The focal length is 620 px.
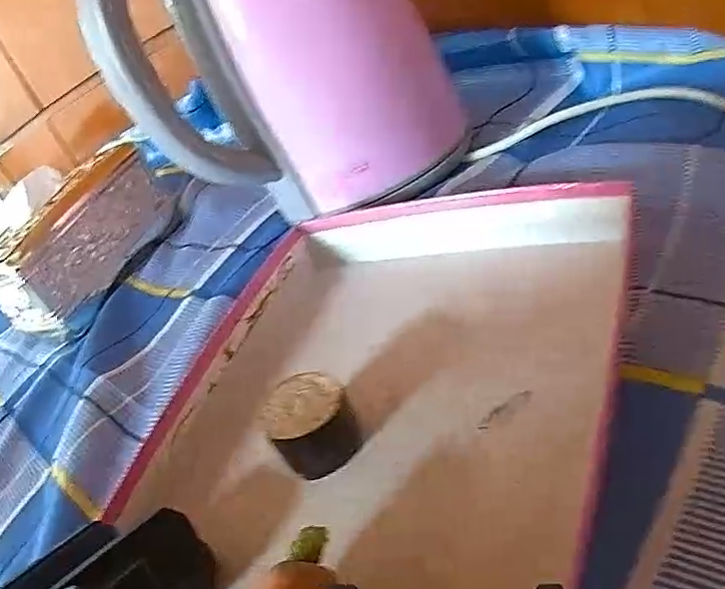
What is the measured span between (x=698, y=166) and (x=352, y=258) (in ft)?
0.639

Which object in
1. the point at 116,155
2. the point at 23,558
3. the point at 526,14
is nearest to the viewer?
the point at 23,558

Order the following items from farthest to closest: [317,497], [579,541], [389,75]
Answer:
[389,75] → [317,497] → [579,541]

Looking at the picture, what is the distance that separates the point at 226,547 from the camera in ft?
0.740

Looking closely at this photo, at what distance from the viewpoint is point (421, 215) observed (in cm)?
31.7

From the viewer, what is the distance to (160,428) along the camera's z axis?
0.262 metres

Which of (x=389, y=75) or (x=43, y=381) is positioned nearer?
(x=389, y=75)

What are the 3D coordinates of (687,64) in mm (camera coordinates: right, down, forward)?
(226, -183, 385)

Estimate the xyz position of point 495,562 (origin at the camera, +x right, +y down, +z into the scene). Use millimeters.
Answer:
(41, 82, 174)

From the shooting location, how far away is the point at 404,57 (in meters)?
0.353

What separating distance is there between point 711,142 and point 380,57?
19.3 centimetres

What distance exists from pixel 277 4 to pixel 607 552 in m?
0.312

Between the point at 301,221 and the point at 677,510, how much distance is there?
11.81 inches

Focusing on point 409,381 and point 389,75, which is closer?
point 409,381

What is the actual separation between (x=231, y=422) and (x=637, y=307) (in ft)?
0.621

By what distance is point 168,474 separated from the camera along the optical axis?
25.8 centimetres

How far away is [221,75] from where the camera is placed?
1.112ft

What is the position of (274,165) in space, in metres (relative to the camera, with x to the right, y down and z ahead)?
(-0.055, -0.081, 0.373)

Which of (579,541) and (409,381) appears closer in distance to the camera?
(579,541)

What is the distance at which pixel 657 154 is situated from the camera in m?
0.297

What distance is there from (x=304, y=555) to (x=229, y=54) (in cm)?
27.6

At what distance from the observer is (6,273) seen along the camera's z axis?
45.8 centimetres

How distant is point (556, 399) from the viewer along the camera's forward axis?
21.4 cm
